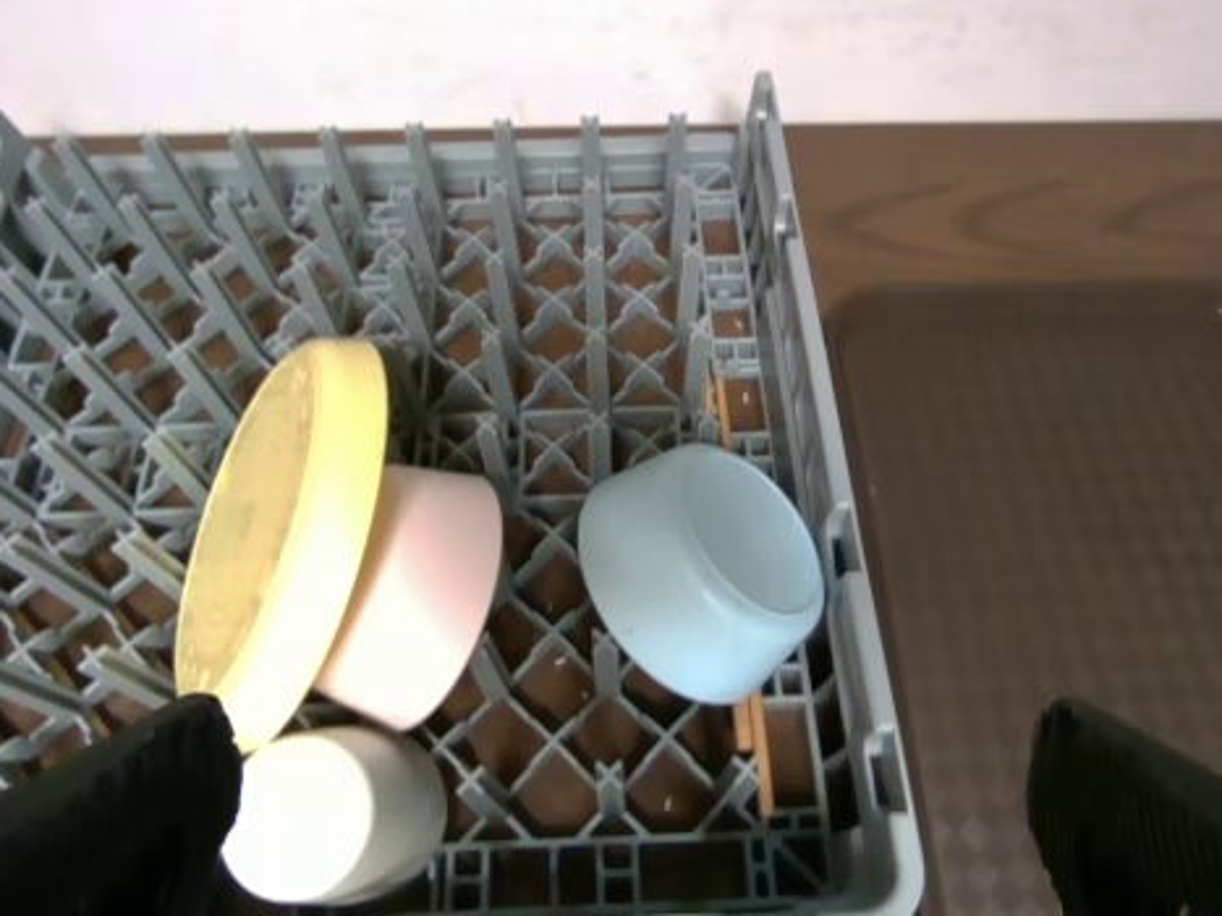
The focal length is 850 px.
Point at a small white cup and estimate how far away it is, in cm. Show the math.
Position in the image: (699, 558)
Opposite edges: (609, 476), (787, 653)
Apparent span = √((787 - 609)² + (653 - 476)²) = 251 px
Physical span ≈ 10.6 cm
Distance = focal length · physical span / apparent span = 850 · 10.6 / 251 = 35.9 cm
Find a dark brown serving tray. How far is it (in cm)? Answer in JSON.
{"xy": [1123, 495], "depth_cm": 47.9}
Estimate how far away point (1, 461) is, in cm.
48.6
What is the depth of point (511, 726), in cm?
41.6
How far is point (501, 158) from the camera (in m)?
0.565
